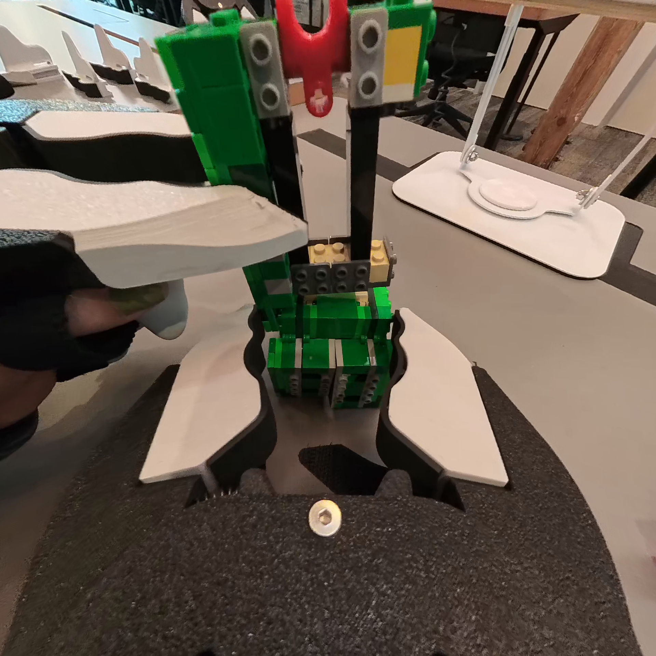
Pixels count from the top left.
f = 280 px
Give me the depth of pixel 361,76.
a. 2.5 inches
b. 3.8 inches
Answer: a. 2.5 inches
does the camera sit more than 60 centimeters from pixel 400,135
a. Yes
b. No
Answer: b. No
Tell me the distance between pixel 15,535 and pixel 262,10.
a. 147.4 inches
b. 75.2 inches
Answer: a. 147.4 inches
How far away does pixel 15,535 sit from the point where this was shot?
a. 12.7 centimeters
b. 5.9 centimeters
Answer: a. 12.7 centimeters
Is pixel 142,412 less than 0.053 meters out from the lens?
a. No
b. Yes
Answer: a. No
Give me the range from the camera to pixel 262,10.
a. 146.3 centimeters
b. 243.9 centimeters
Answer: b. 243.9 centimeters
